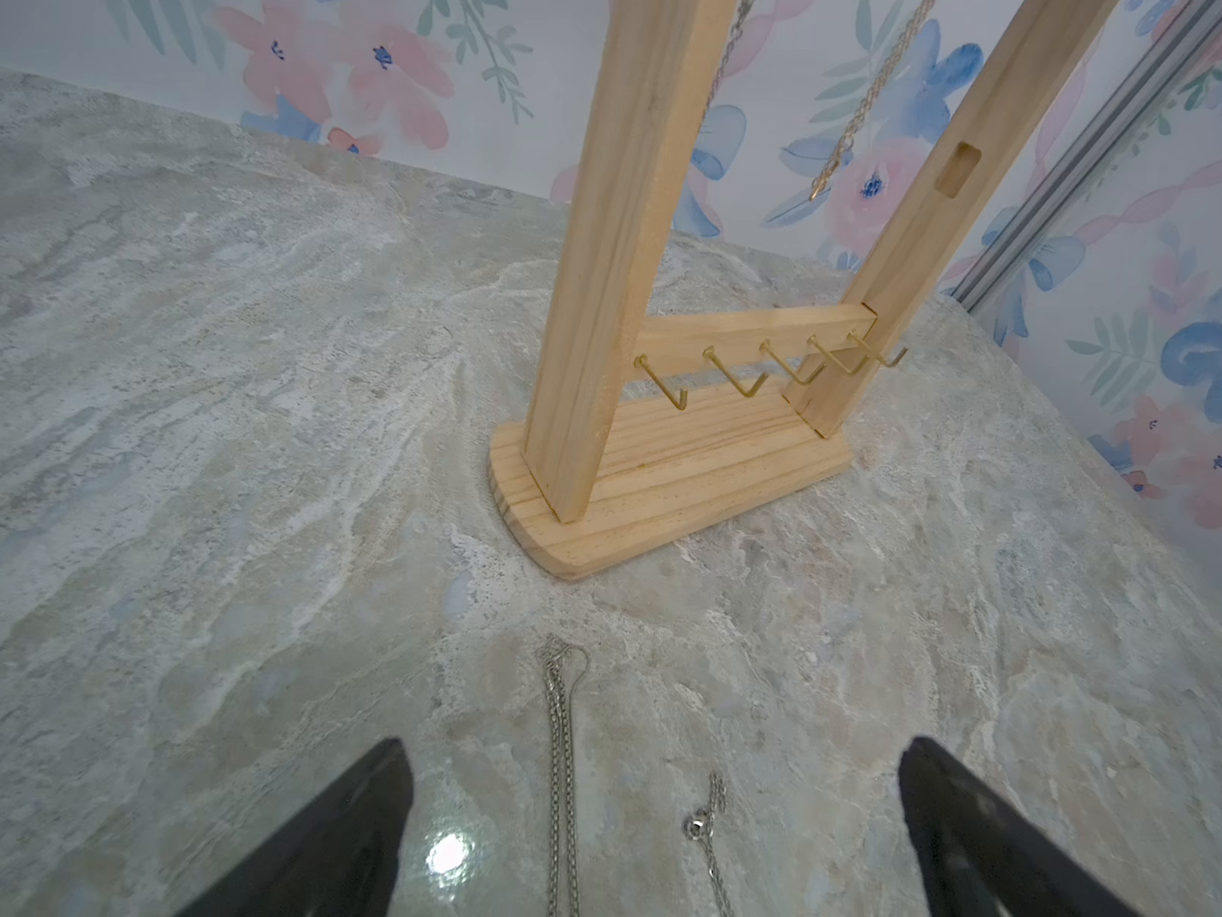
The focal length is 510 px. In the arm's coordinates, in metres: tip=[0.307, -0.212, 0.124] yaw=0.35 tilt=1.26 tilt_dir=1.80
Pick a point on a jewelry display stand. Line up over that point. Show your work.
Jewelry display stand: pixel (590, 482)
Spot straight below the gripper: (542, 866)
Gap right in the picture ≈ -0.006 m (measured parallel to the ground, though from here the point appears right of the landing spot)
Gap up in the picture ≈ 0.124 m
Picture right, in the arm's axes = (cos(yaw), sin(yaw)) = (cos(0.35), sin(0.35)) = (0.939, 0.343)
Picture up, in the arm's axes = (-sin(yaw), cos(yaw)) = (-0.343, 0.939)
Move = gap right × picture right + gap up × picture up = -0.006 × (0.939, 0.343) + 0.124 × (-0.343, 0.939) = (-0.048, 0.114) m
New position = tip + move = (0.307, -0.212) + (-0.048, 0.114) = (0.259, -0.098) m
Distance to move = √((-0.048)² + 0.114²) = 0.124 m
Lined up to begin with (within 0.02 m)? 0.124 ≥ 0.02, so no
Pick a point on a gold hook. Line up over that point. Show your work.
Gold hook: pixel (707, 351)
Spot straight below the gripper: (542, 866)
Gap right in the picture ≈ 0.032 m
Gap up in the picture ≈ 0.168 m
Picture right, in the arm's axes = (cos(yaw), sin(yaw)) = (cos(0.35), sin(0.35)) = (0.939, 0.343)
Picture up, in the arm's axes = (-sin(yaw), cos(yaw)) = (-0.343, 0.939)
Move = gap right × picture right + gap up × picture up = 0.032 × (0.939, 0.343) + 0.168 × (-0.343, 0.939) = (-0.028, 0.169) m
New position = tip + move = (0.307, -0.212) + (-0.028, 0.169) = (0.279, -0.043) m
Distance to move = √((-0.028)² + 0.169²) = 0.171 m
Lined up to begin with (within 0.02 m)? 0.171 ≥ 0.02, so no
